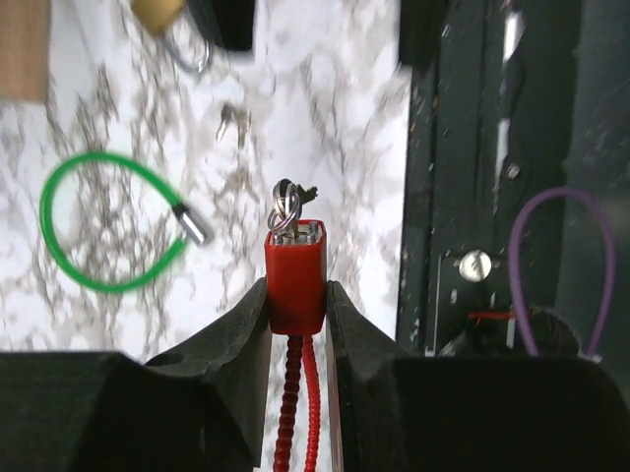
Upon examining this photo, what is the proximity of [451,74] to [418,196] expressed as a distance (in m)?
0.126

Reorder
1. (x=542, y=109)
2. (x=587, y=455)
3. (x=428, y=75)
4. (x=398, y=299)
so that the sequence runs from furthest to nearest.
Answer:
(x=398, y=299) > (x=428, y=75) > (x=542, y=109) > (x=587, y=455)

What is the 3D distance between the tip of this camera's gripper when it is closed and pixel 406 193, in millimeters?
299

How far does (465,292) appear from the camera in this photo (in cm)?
40.4

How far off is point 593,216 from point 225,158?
388mm

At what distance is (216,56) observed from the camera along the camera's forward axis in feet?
1.439

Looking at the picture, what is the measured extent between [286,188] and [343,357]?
67 millimetres

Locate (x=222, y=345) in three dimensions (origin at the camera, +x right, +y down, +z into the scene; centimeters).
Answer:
(-2.1, 2.3, 8.4)

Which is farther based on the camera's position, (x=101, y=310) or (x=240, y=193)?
(x=101, y=310)

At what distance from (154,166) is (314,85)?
0.734 feet

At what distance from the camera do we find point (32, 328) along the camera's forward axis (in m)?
0.568

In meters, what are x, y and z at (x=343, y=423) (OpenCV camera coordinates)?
(0.004, 0.032, 0.067)

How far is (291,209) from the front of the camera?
0.411ft

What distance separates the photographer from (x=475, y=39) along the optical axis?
0.371 m

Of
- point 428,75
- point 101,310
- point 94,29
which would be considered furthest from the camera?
point 101,310

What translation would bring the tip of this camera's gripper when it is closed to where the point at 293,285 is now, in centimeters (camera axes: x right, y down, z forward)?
(-0.1, -0.5, -2.9)

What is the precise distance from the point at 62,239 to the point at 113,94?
0.698 ft

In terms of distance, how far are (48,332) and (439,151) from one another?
1.944 feet

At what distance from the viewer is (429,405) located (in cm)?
3.1

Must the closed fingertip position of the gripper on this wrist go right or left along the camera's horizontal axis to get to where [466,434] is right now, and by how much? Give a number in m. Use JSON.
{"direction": "right", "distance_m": 0.018}

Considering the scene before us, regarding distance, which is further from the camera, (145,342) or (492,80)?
(145,342)

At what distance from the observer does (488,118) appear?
1.237ft

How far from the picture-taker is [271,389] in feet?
1.572

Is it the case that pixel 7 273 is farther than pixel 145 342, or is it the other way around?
pixel 7 273

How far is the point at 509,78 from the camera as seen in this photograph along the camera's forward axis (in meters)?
0.367

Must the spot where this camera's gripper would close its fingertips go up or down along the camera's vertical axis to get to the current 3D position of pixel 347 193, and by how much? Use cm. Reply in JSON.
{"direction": "up", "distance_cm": 7.1}

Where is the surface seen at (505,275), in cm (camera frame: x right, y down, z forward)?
(19.2, 3.6, 39.1)
